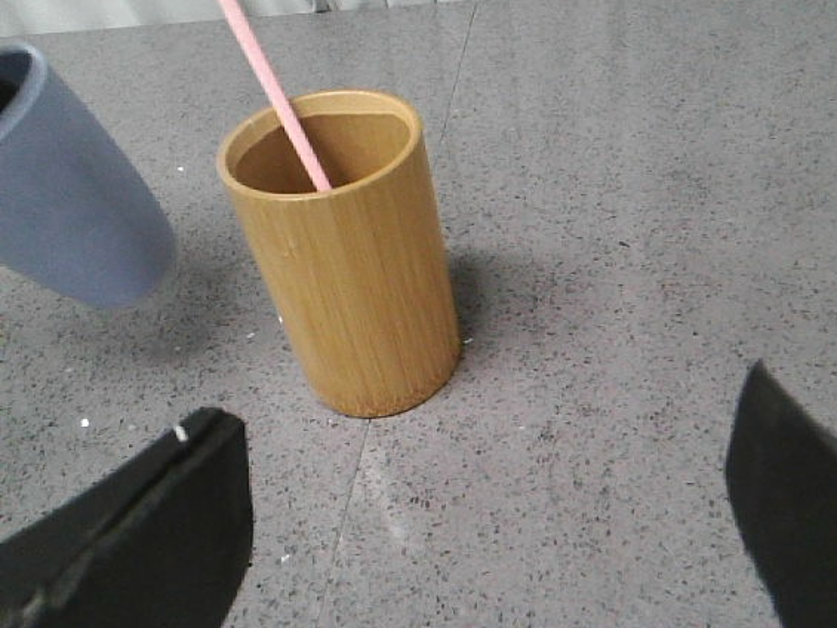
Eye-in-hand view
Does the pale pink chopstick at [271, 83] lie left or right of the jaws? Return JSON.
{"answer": "left"}
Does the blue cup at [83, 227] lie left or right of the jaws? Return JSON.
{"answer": "left"}
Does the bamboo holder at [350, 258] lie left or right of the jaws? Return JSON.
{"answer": "left"}
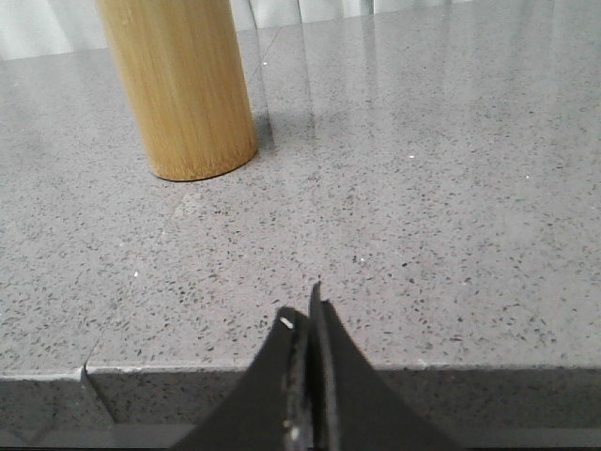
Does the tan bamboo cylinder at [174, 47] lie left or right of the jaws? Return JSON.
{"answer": "left"}
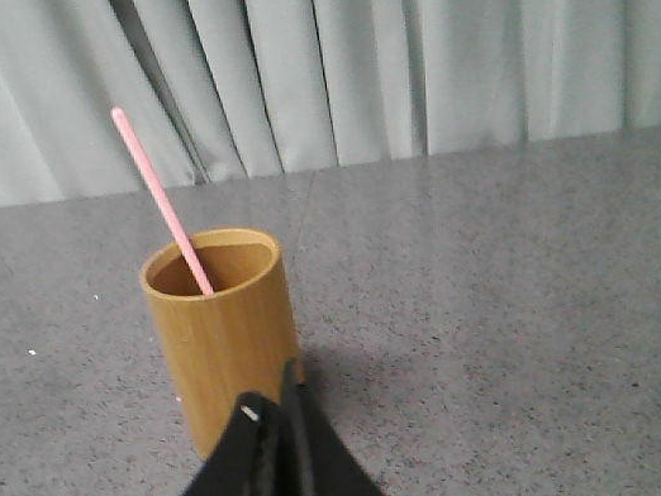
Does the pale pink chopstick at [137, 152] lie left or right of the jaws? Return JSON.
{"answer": "left"}
